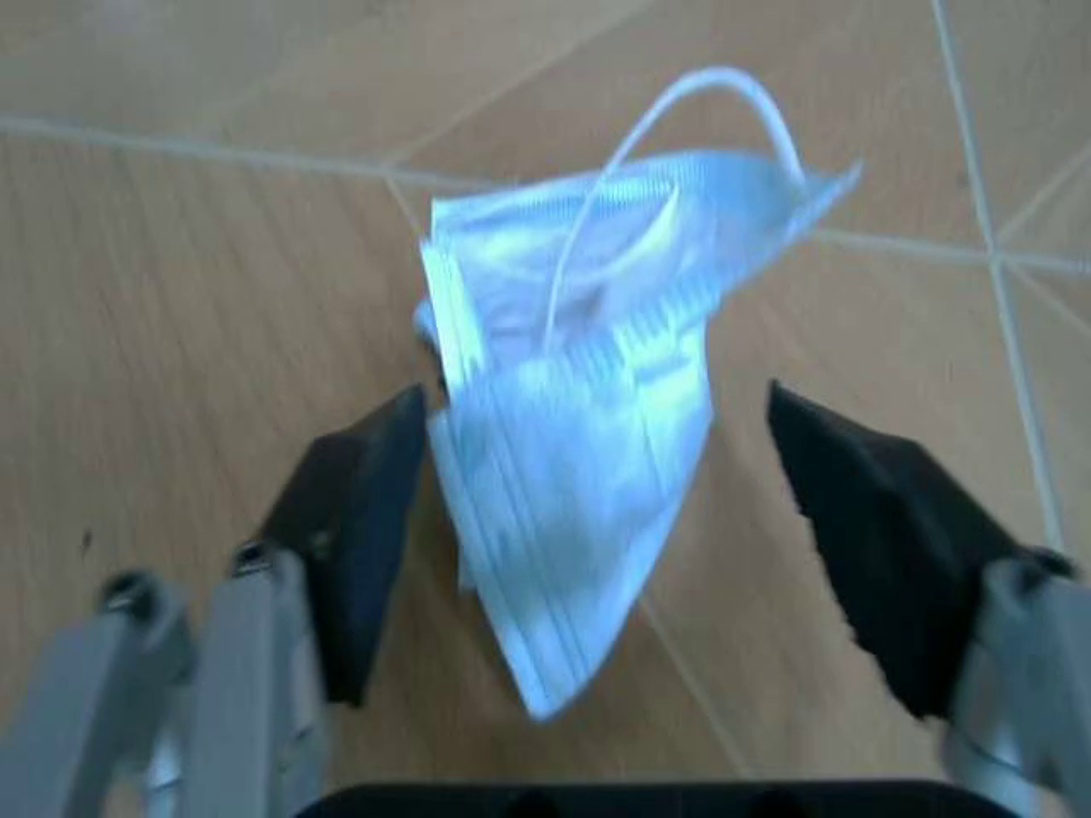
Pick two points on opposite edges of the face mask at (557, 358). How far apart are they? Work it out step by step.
Real size ~ 16.9 cm
Endpoints: (457, 549), (710, 68)
Size in the image = sqrt((710 - 457)**2 + (549 - 68)**2) = 543 px
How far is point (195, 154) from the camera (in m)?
0.204
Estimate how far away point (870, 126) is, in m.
0.198
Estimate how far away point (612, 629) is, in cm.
12.7
